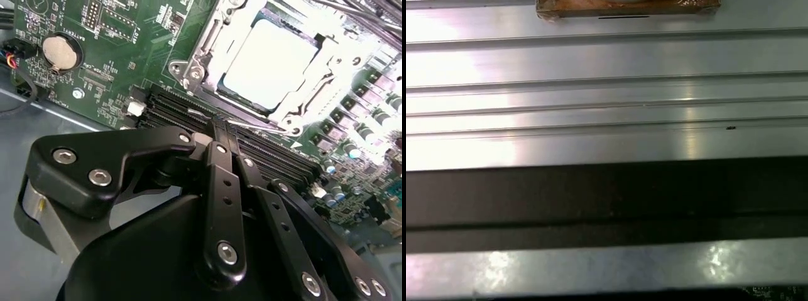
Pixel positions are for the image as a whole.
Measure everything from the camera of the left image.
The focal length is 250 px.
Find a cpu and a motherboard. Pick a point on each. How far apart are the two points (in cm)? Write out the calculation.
Cpu: at (270, 59), depth ≈ 14.2 cm
Motherboard: at (113, 37), depth ≈ 14.7 cm
Gap across the image ≈ 9.3 cm
Depth gap = 14.7 - 14.2 = 0.5 cm
Distance = sqrt(gap across the image^2 + depth gap^2) = sqrt(9.3^2 + 0.5^2) = 9.3 cm
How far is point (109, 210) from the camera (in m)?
0.074
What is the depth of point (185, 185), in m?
0.112
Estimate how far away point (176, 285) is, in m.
0.058
